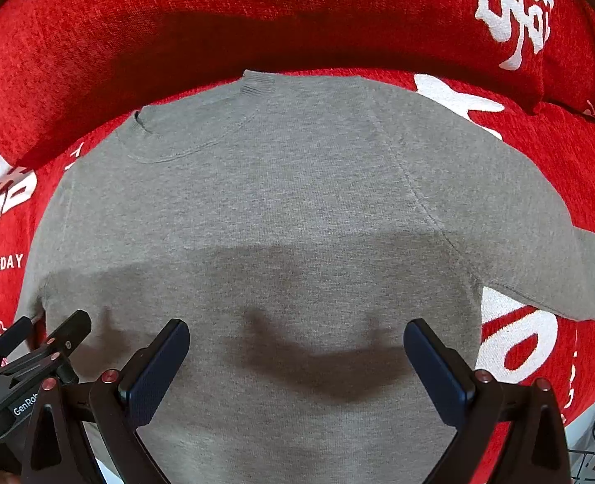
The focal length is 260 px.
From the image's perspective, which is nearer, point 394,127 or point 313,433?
point 313,433

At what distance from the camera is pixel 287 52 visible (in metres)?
0.190

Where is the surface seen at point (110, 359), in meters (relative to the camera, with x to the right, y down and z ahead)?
(-0.165, 0.102, 0.161)

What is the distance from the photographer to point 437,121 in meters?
0.171

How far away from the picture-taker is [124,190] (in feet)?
0.651

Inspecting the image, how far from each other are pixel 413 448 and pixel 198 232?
22.1 centimetres

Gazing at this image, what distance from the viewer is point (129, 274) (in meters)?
0.177

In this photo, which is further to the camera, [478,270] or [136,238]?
[136,238]

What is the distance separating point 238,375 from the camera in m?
0.148

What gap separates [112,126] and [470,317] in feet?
1.363

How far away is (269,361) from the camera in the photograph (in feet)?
0.485

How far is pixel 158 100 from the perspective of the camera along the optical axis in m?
0.231

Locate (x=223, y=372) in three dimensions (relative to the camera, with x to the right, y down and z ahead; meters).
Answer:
(-0.049, 0.086, 0.149)

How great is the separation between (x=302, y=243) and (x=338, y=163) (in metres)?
0.063

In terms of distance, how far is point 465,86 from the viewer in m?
0.195

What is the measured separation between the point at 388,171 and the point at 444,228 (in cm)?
5.5

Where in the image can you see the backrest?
(260,20)
